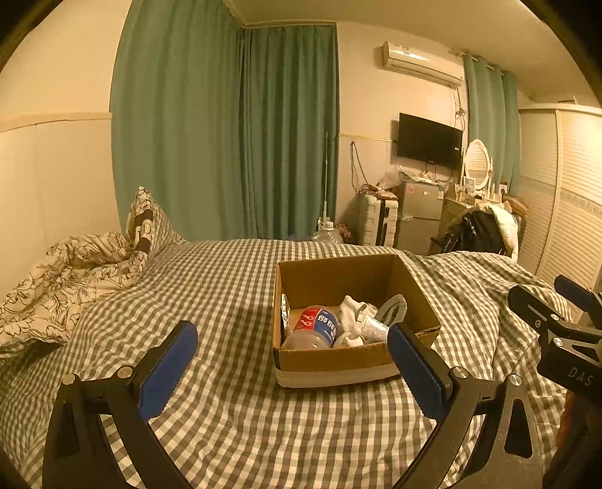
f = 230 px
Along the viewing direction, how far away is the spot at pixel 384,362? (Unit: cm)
approx. 26.0 cm
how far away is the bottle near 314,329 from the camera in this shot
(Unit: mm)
approx. 289 mm
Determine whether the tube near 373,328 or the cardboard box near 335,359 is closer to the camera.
the cardboard box
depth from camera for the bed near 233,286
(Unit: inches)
approx. 19.9 in
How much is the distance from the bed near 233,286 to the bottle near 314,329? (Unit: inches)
approx. 10.7 in
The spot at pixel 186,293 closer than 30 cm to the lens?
no
